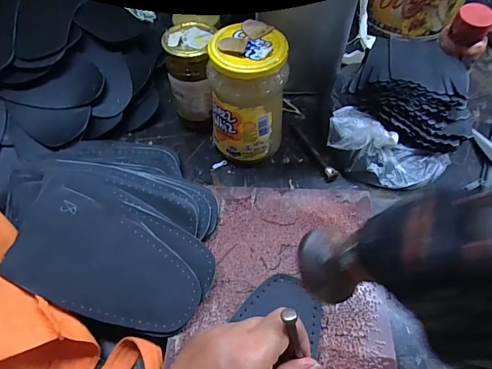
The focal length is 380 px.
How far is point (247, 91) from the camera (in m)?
0.36
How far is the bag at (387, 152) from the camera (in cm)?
40.1
